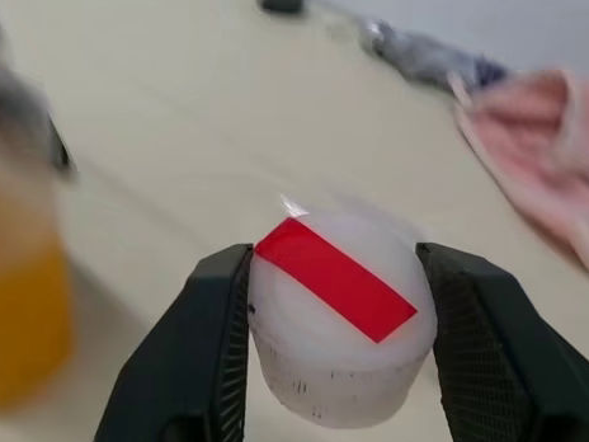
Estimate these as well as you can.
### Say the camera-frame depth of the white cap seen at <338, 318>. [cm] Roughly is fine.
It's roughly 8 cm from the lens.

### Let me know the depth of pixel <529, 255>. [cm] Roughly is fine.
Somewhere near 36 cm.

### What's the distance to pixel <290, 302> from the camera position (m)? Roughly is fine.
Pixel <290, 302> sits about 0.08 m away.

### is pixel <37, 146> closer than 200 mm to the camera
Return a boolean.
True

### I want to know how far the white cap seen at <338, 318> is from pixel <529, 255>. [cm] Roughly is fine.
approx 32 cm

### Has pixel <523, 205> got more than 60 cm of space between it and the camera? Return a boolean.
False

